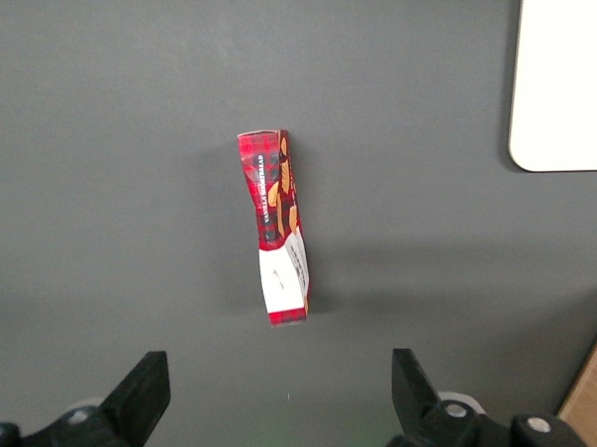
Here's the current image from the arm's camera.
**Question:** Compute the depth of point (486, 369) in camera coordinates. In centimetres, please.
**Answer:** Point (486, 369) sits about 54.4 centimetres away.

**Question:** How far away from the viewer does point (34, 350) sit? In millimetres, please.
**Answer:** The depth is 556 millimetres.

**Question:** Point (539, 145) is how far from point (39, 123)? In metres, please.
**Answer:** Looks like 0.627 metres.

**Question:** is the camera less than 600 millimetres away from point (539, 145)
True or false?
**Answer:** true

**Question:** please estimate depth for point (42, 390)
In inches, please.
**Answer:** 22.5 inches.

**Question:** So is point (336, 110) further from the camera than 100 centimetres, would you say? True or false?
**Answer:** false

